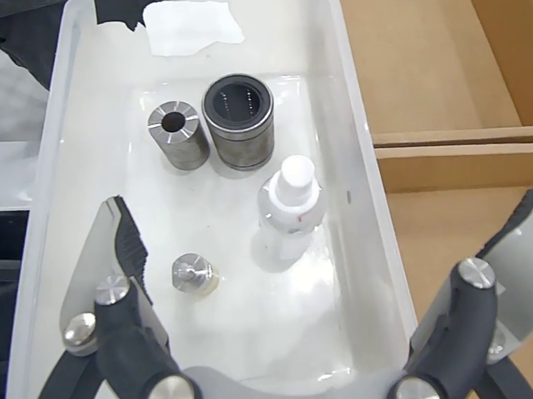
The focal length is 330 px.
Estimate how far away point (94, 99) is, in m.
0.268
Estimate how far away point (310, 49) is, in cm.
30.3
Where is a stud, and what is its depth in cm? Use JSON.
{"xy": [192, 273], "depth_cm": 21.3}
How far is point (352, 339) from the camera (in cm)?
24.8
